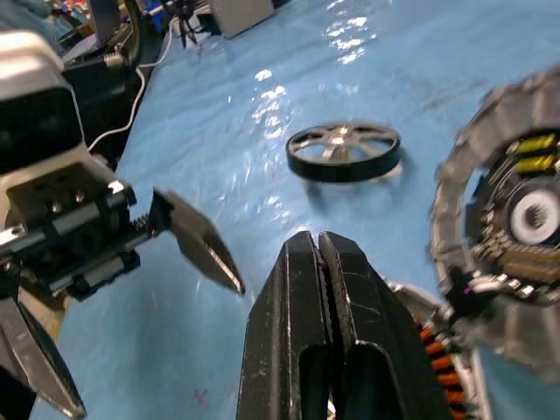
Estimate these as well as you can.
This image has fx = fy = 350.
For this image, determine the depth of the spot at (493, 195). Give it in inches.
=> Somewhere near 4.9 in.
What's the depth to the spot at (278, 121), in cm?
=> The spot at (278, 121) sits about 38.5 cm away.
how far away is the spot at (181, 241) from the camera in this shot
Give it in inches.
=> Roughly 6.9 in.
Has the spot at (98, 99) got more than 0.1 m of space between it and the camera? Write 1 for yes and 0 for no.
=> 1
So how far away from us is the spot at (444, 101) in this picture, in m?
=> 0.295 m.
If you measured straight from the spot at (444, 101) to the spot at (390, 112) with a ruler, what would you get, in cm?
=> Straight line: 4.4 cm.
